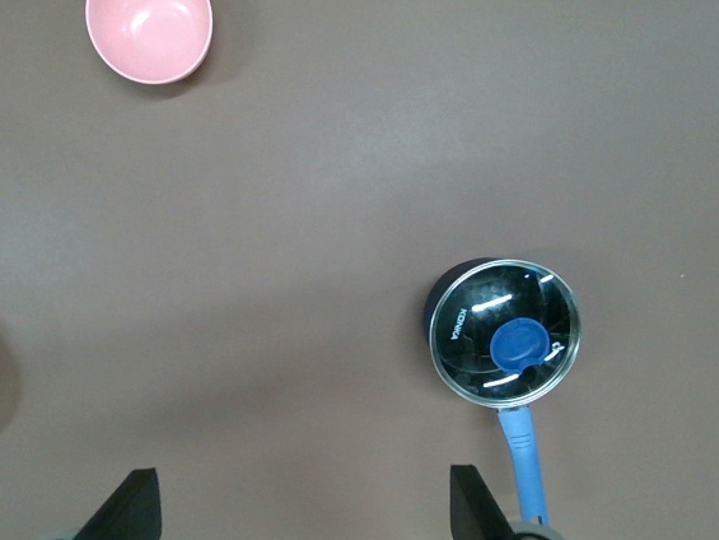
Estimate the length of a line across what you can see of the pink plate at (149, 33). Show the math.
Actual size: about 13.1 cm
Opposite edges: (90, 36), (210, 36)
Apparent size = 210 - 90 = 120 px
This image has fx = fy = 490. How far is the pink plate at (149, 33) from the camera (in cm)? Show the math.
Depth = focal length * actual size / apparent size = 490 * 13.1 / 120 = 53.5 cm
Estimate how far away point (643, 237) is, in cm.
61.5
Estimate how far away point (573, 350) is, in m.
0.567
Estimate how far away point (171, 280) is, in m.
0.630
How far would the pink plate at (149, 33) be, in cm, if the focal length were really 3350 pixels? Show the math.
Depth = focal length * actual size / apparent size = 3350 * 13.1 / 120 = 365.7 cm
